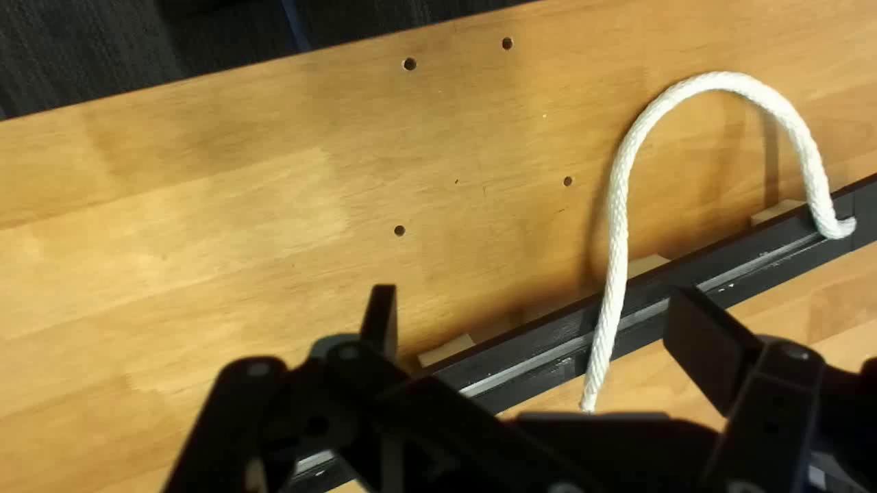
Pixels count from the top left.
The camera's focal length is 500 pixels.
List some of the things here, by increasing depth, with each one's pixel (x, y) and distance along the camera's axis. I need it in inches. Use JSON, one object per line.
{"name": "black metal rail", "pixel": [500, 373], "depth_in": 17.3}
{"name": "white rope", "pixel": [817, 187], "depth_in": 18.3}
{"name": "small wooden block", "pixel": [464, 341], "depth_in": 18.7}
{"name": "small wooden block", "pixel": [636, 267], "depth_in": 19.4}
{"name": "small wooden block", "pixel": [785, 205], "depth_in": 20.5}

